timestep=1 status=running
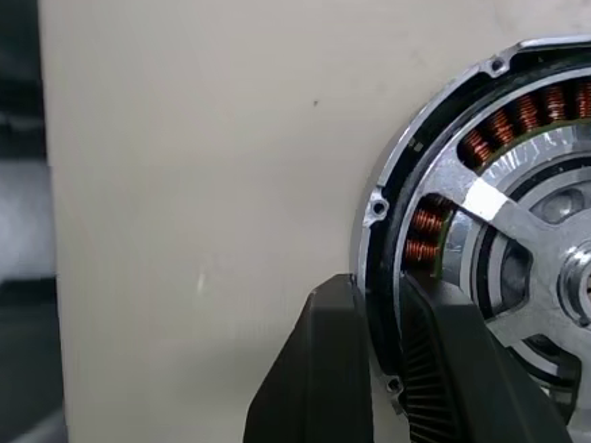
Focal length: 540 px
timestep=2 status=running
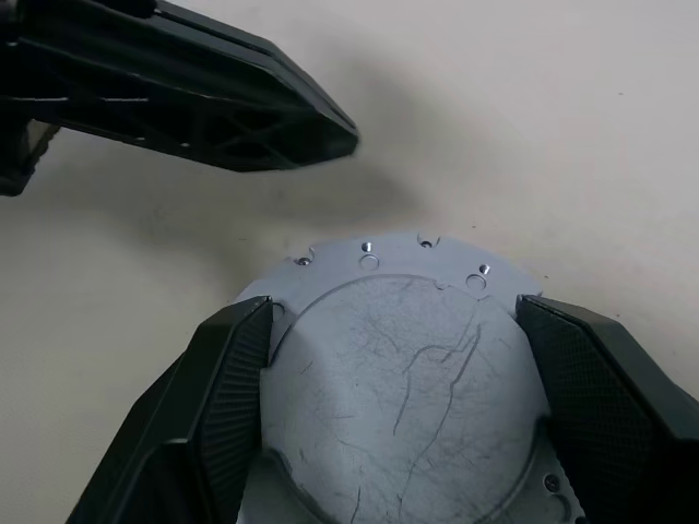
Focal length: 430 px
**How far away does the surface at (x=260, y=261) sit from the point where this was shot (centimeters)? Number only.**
15.0

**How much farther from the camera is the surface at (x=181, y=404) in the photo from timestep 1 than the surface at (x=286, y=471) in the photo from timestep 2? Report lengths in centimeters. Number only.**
3.7

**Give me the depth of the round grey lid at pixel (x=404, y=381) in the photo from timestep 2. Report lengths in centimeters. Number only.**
8.7

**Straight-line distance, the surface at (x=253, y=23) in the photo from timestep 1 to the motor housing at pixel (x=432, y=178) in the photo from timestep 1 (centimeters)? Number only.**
5.1

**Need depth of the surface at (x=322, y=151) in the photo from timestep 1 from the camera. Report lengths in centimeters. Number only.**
11.9

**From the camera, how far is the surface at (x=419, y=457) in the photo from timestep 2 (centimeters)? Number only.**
8.0

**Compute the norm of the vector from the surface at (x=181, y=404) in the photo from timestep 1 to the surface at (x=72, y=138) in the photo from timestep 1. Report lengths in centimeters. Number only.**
6.1

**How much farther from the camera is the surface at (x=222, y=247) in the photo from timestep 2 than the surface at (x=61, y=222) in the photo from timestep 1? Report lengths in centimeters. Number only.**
4.0

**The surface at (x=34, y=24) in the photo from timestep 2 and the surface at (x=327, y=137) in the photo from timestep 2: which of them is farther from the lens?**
surface at (x=327, y=137) in the photo from timestep 2

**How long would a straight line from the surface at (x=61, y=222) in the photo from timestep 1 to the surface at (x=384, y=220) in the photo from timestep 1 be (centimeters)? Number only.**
6.7

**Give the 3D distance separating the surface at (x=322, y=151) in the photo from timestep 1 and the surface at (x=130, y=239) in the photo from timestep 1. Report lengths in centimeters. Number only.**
4.6

